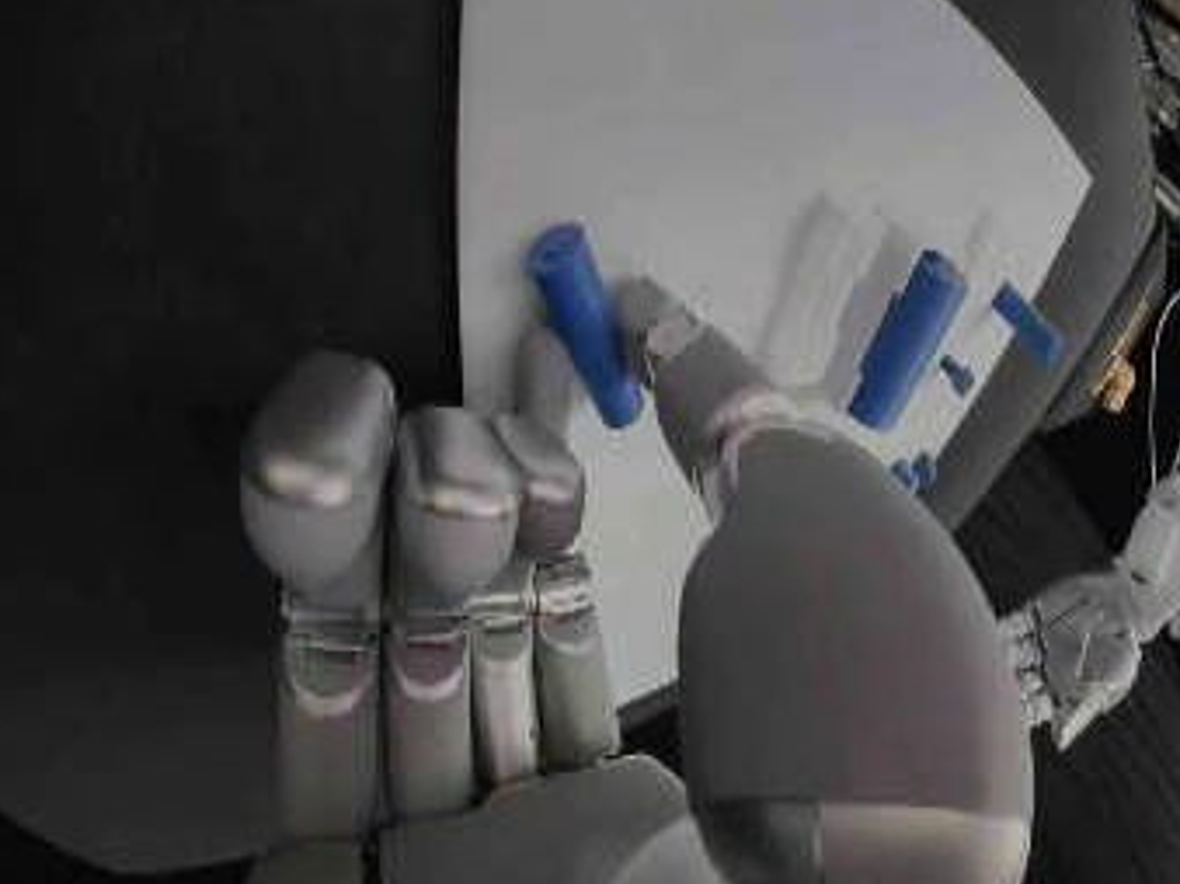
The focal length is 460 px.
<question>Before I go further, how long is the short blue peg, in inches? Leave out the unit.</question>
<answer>2.0</answer>
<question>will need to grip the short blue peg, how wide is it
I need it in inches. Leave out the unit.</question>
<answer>0.7</answer>
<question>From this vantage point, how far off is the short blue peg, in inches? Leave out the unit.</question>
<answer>4.6</answer>
